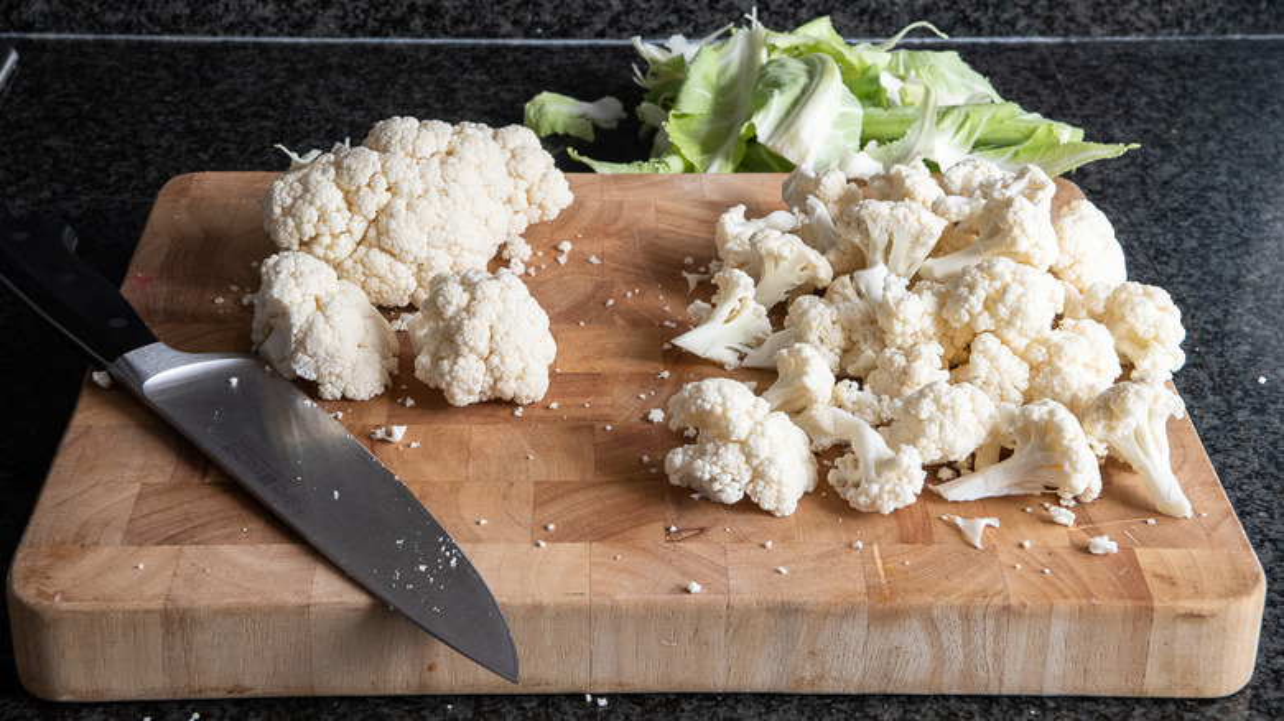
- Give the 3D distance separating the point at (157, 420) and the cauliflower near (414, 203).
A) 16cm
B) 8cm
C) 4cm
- A
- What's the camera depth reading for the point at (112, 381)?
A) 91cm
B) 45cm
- A
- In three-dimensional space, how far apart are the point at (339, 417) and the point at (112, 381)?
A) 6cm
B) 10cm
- B
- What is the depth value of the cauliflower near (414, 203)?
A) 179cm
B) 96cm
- B
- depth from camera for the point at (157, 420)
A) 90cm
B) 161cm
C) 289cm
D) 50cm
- A
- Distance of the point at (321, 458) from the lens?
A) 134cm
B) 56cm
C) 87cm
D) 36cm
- C
